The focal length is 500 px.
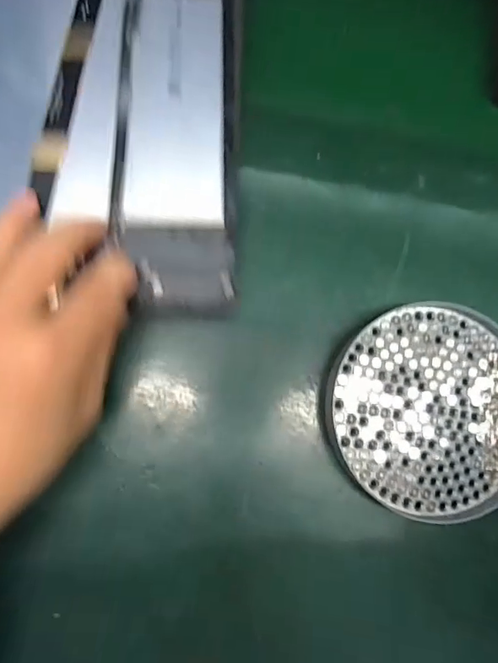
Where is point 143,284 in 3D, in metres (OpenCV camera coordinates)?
(-0.053, -0.024, 0.257)

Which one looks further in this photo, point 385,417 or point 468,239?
point 468,239

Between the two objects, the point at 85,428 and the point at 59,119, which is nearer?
the point at 85,428

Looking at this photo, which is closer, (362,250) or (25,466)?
(25,466)

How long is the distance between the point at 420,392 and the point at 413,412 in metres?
0.012

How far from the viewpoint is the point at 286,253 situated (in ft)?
0.937

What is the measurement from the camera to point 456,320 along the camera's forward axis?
28.3cm

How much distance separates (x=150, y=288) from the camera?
0.257 meters

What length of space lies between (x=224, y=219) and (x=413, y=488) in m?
0.175

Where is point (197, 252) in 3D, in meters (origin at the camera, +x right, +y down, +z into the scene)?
(-0.026, -0.041, 0.261)

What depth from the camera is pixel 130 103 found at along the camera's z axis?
267mm

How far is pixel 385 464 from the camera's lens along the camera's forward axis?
10.67 inches

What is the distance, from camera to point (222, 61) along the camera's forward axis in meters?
0.271

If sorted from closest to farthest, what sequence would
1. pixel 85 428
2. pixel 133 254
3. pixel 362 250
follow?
1. pixel 85 428
2. pixel 133 254
3. pixel 362 250

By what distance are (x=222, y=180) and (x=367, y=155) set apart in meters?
0.094

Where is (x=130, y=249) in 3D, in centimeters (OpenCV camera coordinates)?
(-6.0, -4.2, 25.8)

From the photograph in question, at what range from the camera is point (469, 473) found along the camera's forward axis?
27.4cm

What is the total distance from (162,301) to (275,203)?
8.5cm

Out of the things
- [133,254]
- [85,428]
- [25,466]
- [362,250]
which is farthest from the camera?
[362,250]

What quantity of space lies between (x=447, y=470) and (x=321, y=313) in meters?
0.110

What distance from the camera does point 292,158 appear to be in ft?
0.950

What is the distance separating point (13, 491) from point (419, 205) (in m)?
0.259

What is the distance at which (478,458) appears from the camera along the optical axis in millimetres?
275
